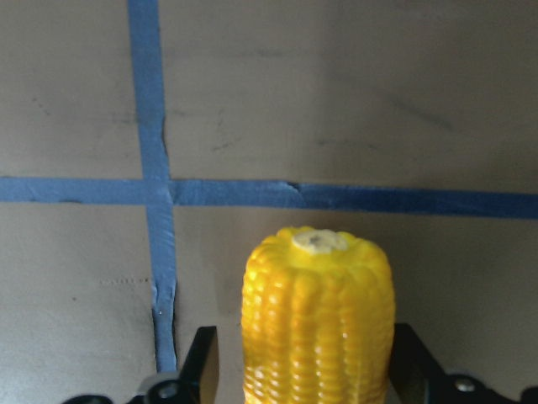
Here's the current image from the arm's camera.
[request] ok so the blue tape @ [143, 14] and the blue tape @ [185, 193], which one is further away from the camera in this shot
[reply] blue tape @ [185, 193]
